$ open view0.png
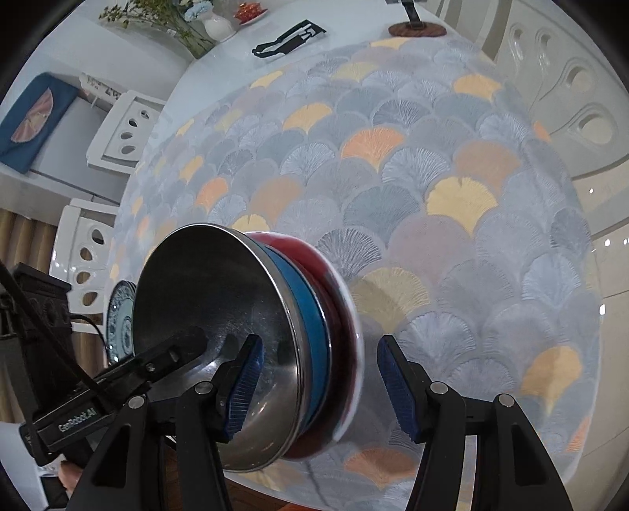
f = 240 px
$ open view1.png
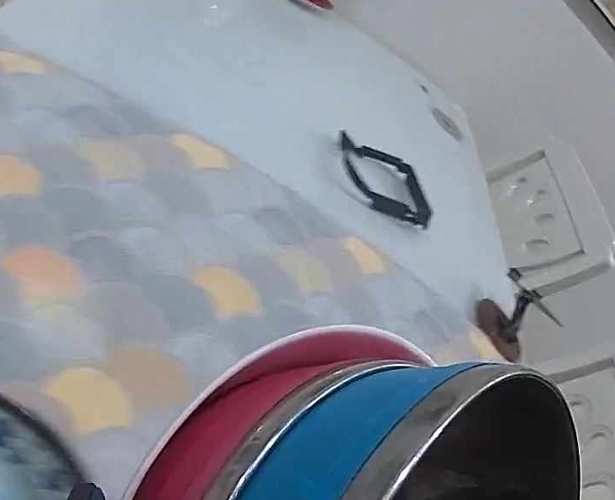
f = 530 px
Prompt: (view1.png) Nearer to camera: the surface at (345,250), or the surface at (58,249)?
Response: Closer: the surface at (58,249)

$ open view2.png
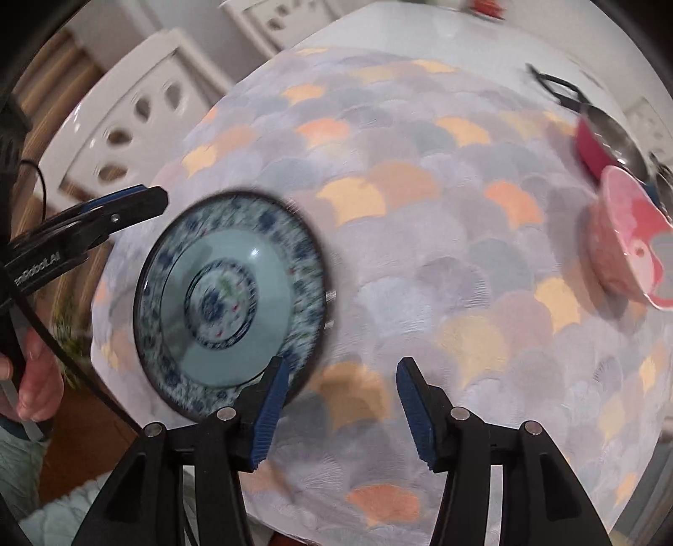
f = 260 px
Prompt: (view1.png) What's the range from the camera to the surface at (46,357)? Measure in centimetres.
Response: About 28.5 centimetres from the camera.

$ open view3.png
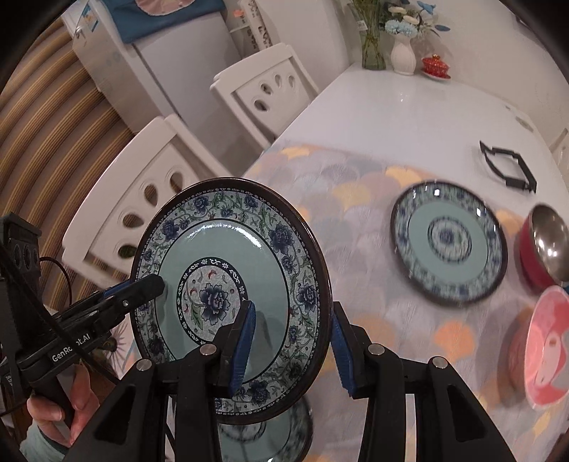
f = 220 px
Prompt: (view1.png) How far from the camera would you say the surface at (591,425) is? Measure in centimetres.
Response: About 62.6 centimetres from the camera.

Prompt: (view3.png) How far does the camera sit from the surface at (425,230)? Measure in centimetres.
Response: The surface at (425,230) sits about 23.7 centimetres away.

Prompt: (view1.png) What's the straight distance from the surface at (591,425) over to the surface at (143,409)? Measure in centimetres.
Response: Around 60.7 centimetres.

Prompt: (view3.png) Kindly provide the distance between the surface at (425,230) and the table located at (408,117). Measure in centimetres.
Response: Estimated: 31.7 centimetres.

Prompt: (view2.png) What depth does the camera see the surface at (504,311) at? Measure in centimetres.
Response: Depth: 16.1 centimetres.

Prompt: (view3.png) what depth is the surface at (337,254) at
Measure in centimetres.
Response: Roughly 25.8 centimetres from the viewpoint.

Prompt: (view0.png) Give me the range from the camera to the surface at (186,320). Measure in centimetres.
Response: Depth: 13.7 centimetres.

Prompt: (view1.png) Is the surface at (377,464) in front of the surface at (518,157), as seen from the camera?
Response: yes

